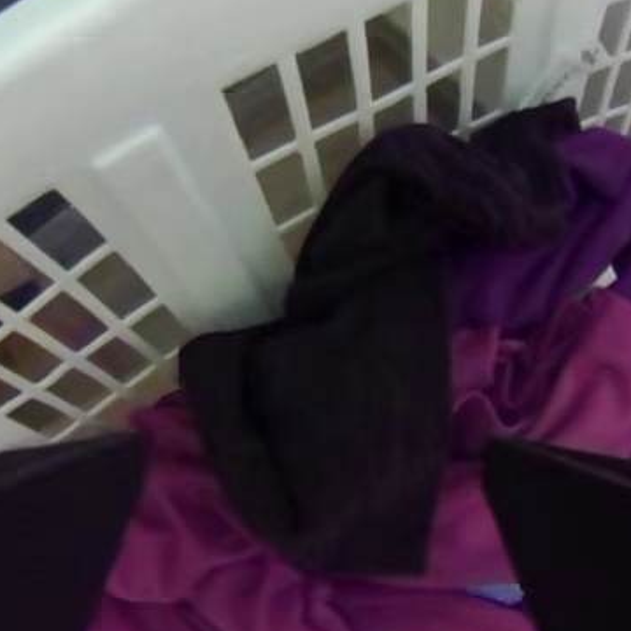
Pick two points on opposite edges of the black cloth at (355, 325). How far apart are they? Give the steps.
True size ≈ 13.3 cm
Opposite edges: (270, 542), (434, 128)
Size in the image = sqrt((434 - 270)^2 + (542 - 128)^2) = 445 px
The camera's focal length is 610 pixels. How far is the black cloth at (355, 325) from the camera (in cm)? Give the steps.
Depth = focal length * true size / size in the image = 610 * 13.3 / 445 = 18.2 cm
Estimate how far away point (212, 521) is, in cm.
18.3
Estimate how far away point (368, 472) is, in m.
0.16
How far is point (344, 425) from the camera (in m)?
0.17
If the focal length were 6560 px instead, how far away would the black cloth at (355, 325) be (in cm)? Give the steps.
Depth = focal length * true size / size in the image = 6560 * 13.3 / 445 = 196.1 cm
